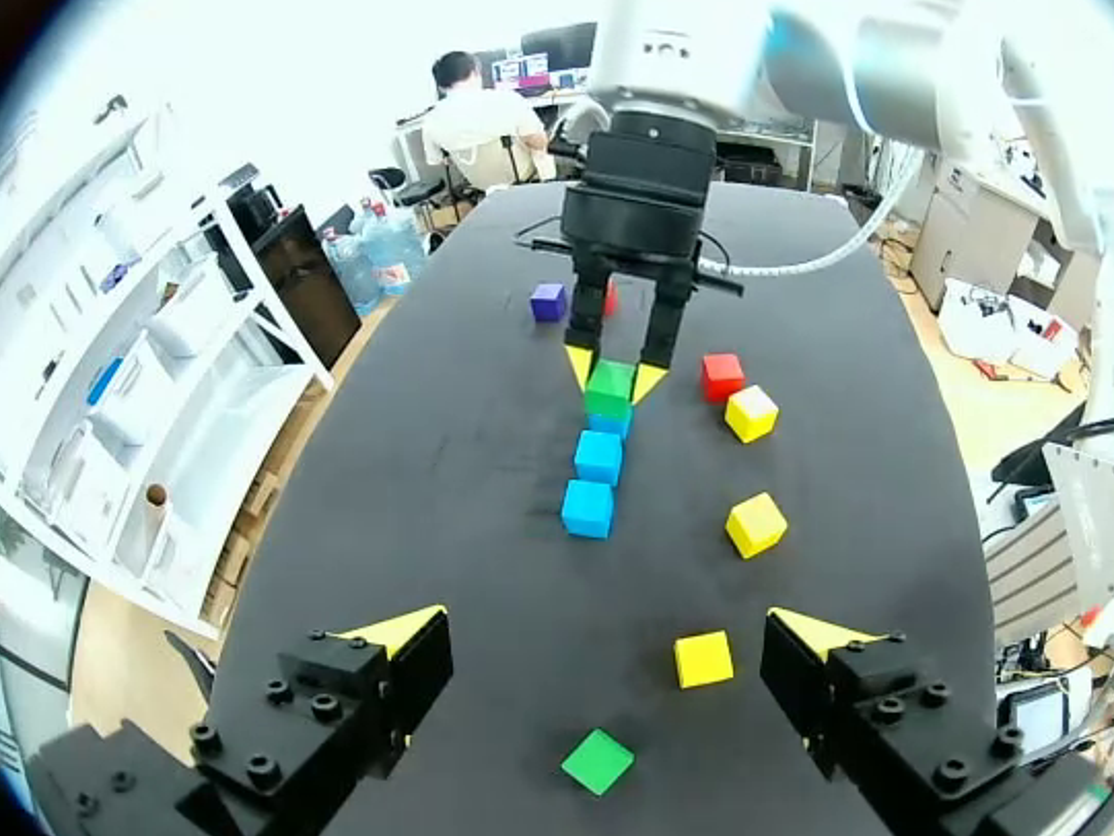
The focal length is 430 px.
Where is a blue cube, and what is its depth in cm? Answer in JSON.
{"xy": [587, 507], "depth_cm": 30.4}
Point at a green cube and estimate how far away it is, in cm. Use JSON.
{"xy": [600, 756], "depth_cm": 20.9}
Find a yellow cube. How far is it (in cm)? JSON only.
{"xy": [701, 653], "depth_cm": 23.8}
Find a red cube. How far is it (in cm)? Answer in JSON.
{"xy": [723, 379], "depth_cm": 35.7}
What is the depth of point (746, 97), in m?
0.158
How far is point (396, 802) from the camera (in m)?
0.209
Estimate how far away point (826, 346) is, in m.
0.409
